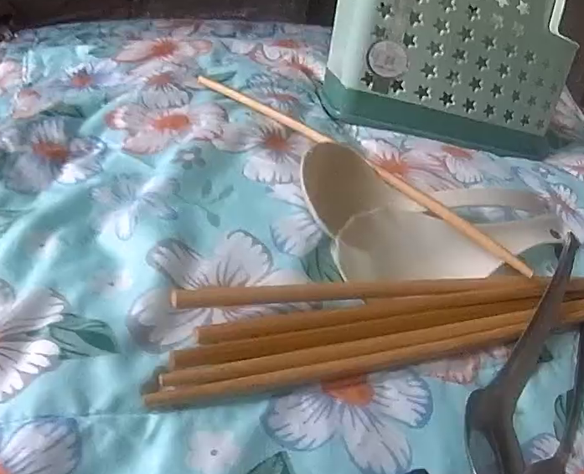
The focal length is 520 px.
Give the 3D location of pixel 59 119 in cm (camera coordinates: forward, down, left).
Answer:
(28.4, -7.6, 13.5)

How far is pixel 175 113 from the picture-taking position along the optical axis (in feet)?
0.993

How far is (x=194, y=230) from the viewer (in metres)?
0.231

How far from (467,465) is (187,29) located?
0.452 metres

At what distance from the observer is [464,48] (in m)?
0.319

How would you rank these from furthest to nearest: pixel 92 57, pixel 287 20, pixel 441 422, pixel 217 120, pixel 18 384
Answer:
pixel 287 20 > pixel 92 57 > pixel 217 120 > pixel 441 422 > pixel 18 384

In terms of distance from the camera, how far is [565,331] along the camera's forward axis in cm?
23.8

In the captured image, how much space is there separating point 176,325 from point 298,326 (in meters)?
0.046

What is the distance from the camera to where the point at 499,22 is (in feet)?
1.017

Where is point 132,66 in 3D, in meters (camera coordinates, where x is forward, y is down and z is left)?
(0.358, -0.131, 0.111)

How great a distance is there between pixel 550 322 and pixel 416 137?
16.4 cm

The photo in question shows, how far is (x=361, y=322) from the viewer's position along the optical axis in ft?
0.651

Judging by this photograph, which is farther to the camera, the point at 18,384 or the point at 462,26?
the point at 462,26

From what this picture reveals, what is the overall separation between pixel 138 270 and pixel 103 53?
9.83 inches

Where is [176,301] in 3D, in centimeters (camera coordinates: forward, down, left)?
(17.8, 2.3, 4.1)

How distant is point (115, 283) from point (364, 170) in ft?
0.449

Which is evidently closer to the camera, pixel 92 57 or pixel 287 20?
pixel 92 57

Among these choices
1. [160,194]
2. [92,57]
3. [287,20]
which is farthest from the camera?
[287,20]

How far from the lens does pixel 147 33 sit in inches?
18.02

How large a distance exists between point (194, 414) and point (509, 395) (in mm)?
132

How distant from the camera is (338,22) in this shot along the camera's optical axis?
1.121ft

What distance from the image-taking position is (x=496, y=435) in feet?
0.564

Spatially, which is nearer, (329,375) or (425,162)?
(329,375)
